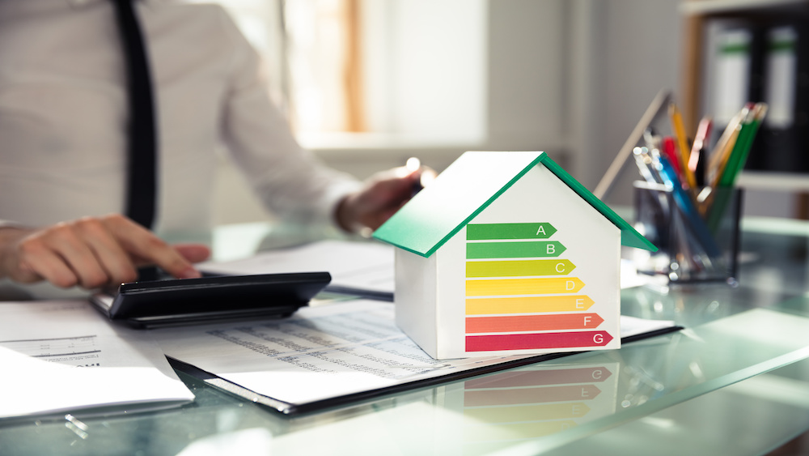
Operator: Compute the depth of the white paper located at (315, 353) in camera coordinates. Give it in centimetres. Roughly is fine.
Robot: 59cm or so.
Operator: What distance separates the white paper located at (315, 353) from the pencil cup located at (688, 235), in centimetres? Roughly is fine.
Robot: They're about 36cm apart.
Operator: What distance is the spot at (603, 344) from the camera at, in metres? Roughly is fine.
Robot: The spot at (603, 344) sits about 0.59m away.
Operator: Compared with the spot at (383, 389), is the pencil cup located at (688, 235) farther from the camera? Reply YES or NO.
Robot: YES
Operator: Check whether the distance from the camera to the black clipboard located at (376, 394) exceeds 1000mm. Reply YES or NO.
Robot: NO
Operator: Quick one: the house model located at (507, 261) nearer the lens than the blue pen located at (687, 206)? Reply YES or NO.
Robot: YES
